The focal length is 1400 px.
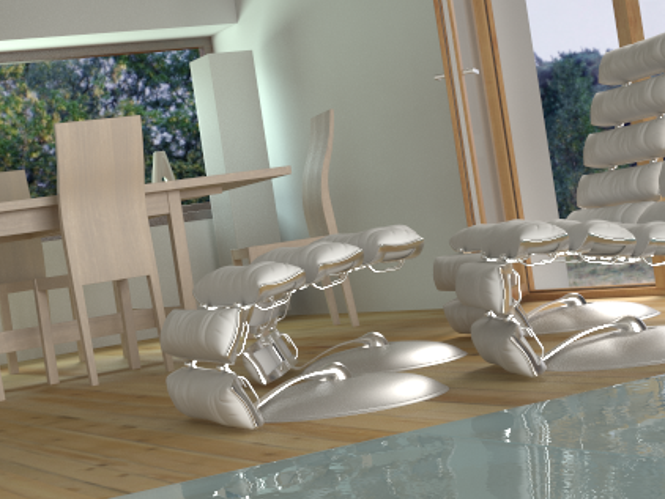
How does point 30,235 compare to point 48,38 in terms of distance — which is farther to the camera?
point 48,38

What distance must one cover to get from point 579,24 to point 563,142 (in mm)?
1721

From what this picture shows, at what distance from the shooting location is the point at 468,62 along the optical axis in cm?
595

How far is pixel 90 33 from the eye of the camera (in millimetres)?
7932

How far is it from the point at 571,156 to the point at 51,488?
17848mm

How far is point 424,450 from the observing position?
2.71 m

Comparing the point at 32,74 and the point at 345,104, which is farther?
the point at 32,74

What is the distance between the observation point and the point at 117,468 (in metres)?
3.05

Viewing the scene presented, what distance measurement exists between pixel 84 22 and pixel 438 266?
12.0ft

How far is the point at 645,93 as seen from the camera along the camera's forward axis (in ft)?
16.2

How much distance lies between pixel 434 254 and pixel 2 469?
3846 millimetres

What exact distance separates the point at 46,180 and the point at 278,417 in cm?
506

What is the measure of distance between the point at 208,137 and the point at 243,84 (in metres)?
0.37

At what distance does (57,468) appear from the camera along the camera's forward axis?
3180mm

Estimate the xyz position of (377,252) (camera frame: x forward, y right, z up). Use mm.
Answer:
(3424, 108, -7)

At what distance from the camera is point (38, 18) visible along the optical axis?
779 centimetres

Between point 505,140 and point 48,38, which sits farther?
point 48,38

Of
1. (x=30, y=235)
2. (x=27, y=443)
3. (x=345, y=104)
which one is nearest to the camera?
(x=27, y=443)

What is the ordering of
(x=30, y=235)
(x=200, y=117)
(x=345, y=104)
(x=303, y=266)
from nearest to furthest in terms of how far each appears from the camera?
(x=303, y=266)
(x=30, y=235)
(x=345, y=104)
(x=200, y=117)

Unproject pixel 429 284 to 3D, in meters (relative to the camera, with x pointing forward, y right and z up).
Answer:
(6.95, 0.47, -0.17)

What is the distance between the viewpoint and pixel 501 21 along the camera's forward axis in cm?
662

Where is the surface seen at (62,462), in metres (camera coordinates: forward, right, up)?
(3.28, -0.64, -0.50)

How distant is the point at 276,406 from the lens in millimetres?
3506
